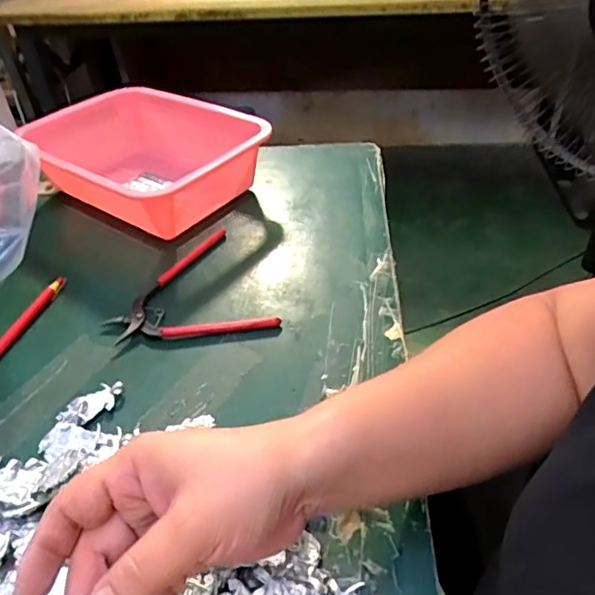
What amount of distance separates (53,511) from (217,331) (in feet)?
0.766

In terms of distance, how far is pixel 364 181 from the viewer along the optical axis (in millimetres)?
628

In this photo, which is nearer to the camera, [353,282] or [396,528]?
[396,528]

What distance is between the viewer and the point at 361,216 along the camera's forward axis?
1.920ft

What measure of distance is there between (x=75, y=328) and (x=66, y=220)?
18.3 cm

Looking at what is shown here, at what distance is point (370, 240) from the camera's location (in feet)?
1.786

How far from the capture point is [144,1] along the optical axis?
1.401m

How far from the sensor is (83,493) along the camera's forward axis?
22.4 cm

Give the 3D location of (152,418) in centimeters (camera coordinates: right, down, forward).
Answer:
(-10.6, 8.8, 38.6)

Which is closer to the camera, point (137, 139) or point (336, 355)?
point (336, 355)

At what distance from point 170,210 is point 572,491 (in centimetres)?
41.7

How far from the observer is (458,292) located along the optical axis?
1.564 metres

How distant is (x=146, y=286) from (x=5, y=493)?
0.229 m

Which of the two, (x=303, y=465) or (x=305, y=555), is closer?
(x=303, y=465)

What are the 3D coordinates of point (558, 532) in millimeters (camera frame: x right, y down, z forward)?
(101, 91, 205)

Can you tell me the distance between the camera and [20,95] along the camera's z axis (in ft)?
5.067

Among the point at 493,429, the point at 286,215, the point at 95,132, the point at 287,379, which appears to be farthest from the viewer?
the point at 95,132

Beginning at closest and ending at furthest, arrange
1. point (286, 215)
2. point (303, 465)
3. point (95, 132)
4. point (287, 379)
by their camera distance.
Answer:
point (303, 465), point (287, 379), point (286, 215), point (95, 132)

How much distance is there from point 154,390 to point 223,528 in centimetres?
21.4

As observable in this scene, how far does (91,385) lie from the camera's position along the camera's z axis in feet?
1.357

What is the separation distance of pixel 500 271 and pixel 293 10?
0.974 m

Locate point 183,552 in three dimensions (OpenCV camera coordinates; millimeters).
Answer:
(-45, 99, 206)

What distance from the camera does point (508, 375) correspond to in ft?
0.972
